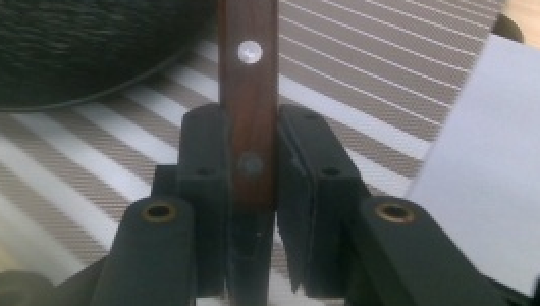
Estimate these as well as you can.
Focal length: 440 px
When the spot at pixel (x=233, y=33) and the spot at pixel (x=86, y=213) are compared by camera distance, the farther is the spot at pixel (x=86, y=213).
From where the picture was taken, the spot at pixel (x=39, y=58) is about 24 cm away.
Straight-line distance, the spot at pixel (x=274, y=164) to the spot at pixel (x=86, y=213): 14 cm.
